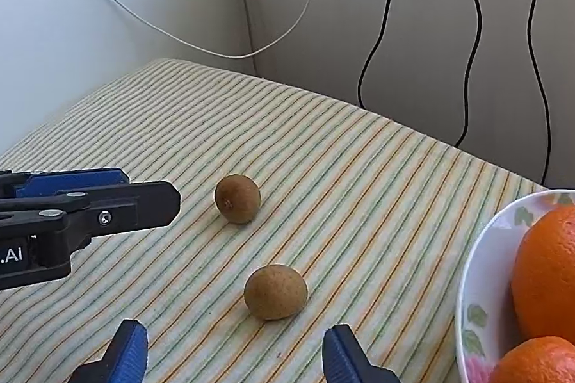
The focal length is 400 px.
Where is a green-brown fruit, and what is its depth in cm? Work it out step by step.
Location: (276, 290)
Edge pixels: (244, 299), (305, 284)
Size in pixels = √((305 − 244)² + (299 − 284)²) = 63 px
Actual size ≈ 2.8 cm
Distance = focal length × actual size / size in pixels = 400 × 2.8 / 63 = 17.8 cm
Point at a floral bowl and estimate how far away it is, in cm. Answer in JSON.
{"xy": [486, 322], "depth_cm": 13.2}
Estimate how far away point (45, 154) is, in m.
0.316
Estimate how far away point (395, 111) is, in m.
0.410
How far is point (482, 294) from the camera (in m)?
0.137
